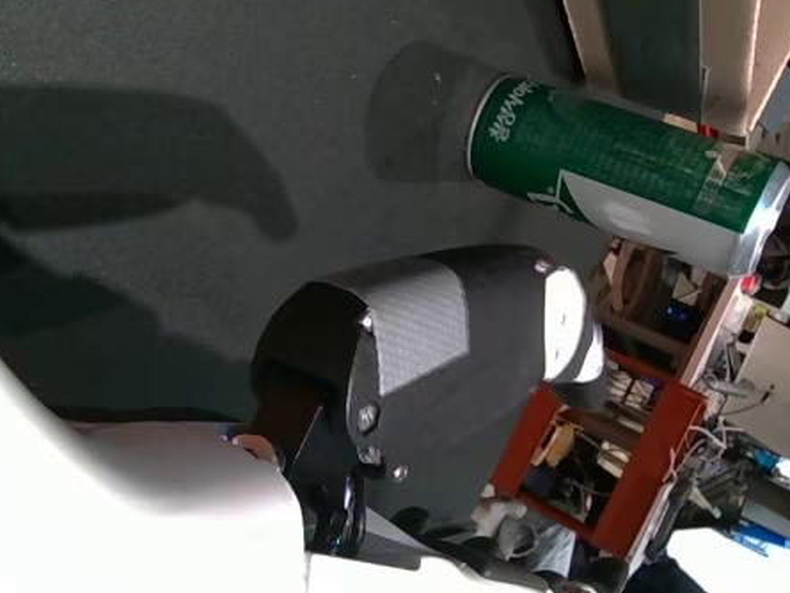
the can near (673, 189) tip-to-tip length	0.13 m.
the can near (673, 189) width, estimated	0.05 m.
the can near (673, 189) depth (from camera)	0.27 m.
